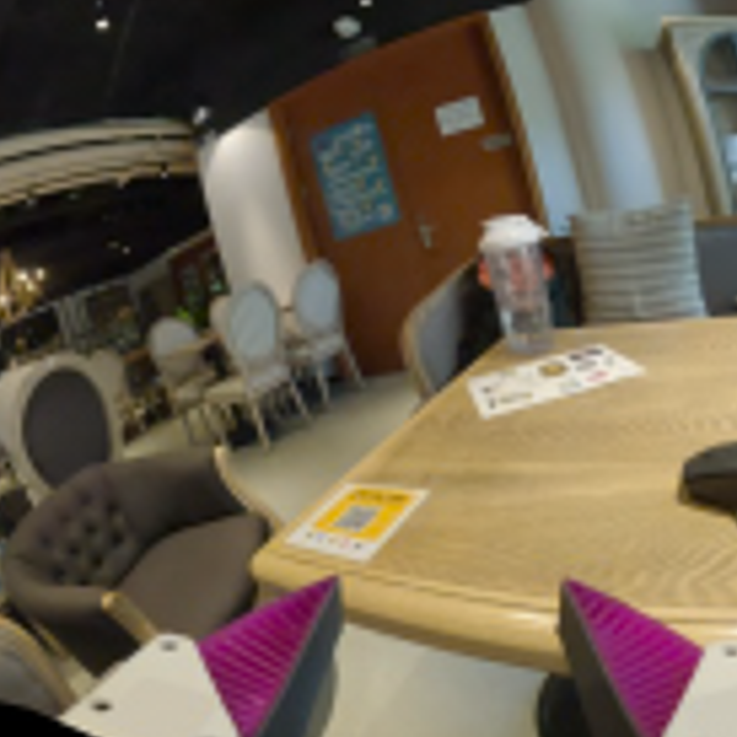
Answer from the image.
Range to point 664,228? 4.2 ft
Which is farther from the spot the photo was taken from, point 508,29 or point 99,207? point 99,207
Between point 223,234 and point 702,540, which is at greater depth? point 223,234
